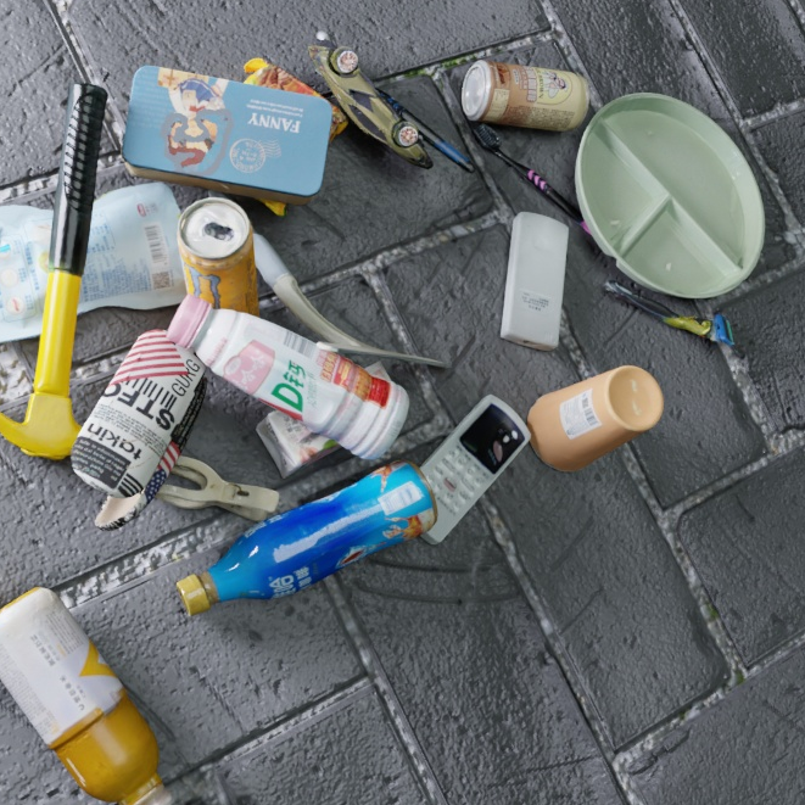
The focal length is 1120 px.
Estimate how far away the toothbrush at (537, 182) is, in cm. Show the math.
Edges: (471, 123), (587, 231)
Physical span parallel to the image plane ≈ 15.9 cm
Apparent span = √((587 − 471)² + (231 − 123)²) = 158 px
Depth = focal length × physical span / apparent span = 1120 × 15.9 / 158 = 112.7 cm
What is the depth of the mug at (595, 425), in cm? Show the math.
Edges: (532, 448), (659, 385)
Physical span parallel to the image plane ≈ 12.8 cm
Apparent span = √((659 − 532)² + (448 − 385)²) = 142 px
Depth = focal length × physical span / apparent span = 1120 × 12.8 / 142 = 101.0 cm
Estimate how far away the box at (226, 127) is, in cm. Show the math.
Edges: (126, 117), (326, 153)
Physical span parallel to the image plane ≈ 17.2 cm
Apparent span = √((326 − 126)² + (153 − 117)²) = 203 px
Depth = focal length × physical span / apparent span = 1120 × 17.2 / 203 = 94.9 cm
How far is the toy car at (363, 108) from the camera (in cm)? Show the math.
Edges: (317, 31), (428, 169)
Physical span parallel to the image plane ≈ 16.4 cm
Apparent span = √((428 − 317)² + (169 − 31)²) = 177 px
Depth = focal length × physical span / apparent span = 1120 × 16.4 / 177 = 103.8 cm
